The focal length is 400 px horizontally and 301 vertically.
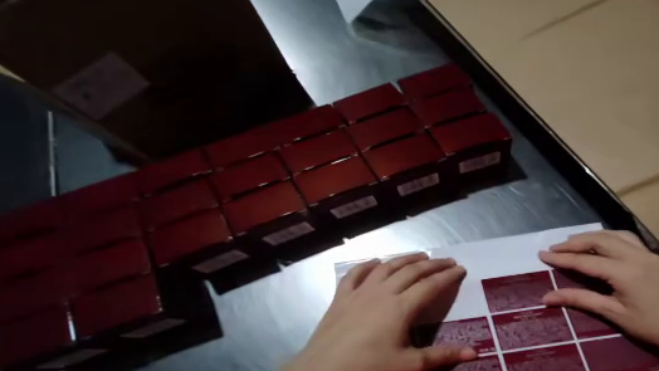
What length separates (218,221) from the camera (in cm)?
35.4

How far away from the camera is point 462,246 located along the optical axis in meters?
0.334

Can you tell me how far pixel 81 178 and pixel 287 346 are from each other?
353mm

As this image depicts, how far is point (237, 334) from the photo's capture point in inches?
13.67

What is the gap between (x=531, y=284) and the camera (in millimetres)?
287

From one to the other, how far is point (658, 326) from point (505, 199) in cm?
19.2

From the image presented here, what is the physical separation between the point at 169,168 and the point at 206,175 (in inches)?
1.57

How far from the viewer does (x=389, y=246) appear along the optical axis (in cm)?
36.0

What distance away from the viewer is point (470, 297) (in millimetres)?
296

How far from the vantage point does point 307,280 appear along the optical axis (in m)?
0.361

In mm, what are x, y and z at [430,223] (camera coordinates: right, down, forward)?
(93, 45, 360)

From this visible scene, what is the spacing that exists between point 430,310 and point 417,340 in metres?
0.034

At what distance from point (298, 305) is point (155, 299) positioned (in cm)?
10.4

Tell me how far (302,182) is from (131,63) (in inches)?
7.33

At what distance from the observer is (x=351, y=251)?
0.369m

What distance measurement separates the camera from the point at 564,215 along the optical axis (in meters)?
0.324

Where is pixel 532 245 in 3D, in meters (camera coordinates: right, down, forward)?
(0.173, 0.066, 0.309)

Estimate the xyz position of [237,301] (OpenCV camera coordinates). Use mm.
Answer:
(-81, 139, 370)
